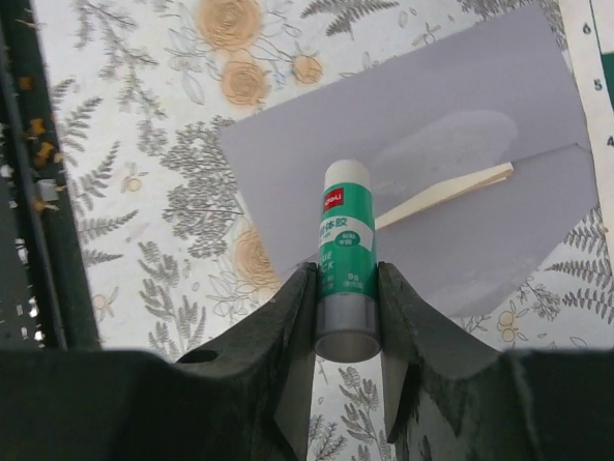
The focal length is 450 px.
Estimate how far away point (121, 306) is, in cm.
26.7
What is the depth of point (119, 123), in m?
0.270
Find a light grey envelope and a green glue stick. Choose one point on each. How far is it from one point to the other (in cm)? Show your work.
Light grey envelope: at (463, 108), depth ~ 28.0 cm
Green glue stick: at (347, 308), depth ~ 12.5 cm
Gap in the image plane ~ 11.8 cm
Depth gap = 28.0 - 12.5 = 15.5 cm
Distance = sqrt(gap in the image plane**2 + depth gap**2) = sqrt(11.8**2 + 15.5**2) = 19.5 cm
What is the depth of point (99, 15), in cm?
27.0
